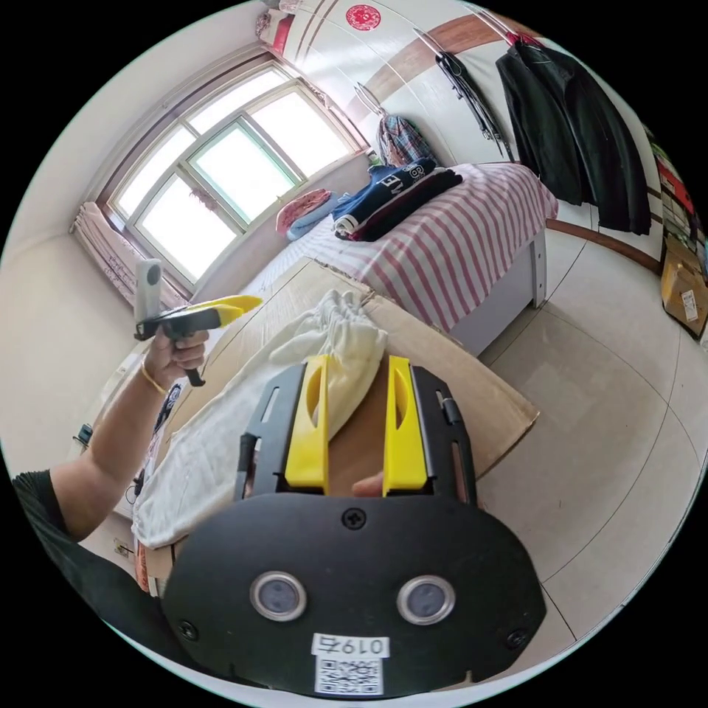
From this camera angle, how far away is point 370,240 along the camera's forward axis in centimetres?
66.7

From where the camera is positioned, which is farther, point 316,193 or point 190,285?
point 190,285

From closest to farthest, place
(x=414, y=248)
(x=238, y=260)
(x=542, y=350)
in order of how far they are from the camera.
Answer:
1. (x=414, y=248)
2. (x=542, y=350)
3. (x=238, y=260)

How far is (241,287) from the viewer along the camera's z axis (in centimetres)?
285.9

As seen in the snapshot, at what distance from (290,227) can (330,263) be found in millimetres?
2037

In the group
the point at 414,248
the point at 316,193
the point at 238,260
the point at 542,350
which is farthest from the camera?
the point at 238,260

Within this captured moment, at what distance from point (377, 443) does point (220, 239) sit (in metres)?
3.949

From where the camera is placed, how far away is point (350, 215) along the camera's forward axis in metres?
0.606

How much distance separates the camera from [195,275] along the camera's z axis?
2.780m

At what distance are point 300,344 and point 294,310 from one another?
260 mm

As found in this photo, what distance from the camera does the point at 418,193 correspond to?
2.019 ft

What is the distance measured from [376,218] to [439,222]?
0.223 metres

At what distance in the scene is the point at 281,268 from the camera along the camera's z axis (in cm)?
155.6

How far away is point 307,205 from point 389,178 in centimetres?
214.1

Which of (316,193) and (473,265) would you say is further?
(316,193)

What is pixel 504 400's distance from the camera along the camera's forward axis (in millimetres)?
170

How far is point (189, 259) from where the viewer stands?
2594 mm

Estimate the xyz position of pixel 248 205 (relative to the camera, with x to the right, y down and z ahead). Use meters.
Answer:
(-1.785, -2.528, 2.545)

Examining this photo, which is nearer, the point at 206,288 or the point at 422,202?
the point at 422,202

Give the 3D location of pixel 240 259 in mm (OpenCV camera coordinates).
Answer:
(-1801, -1554, 2665)

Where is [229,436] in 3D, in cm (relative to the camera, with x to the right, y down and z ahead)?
(-29.3, 17.0, 40.2)

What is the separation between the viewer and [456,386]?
20.9 centimetres

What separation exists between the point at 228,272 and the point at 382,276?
3.198 metres
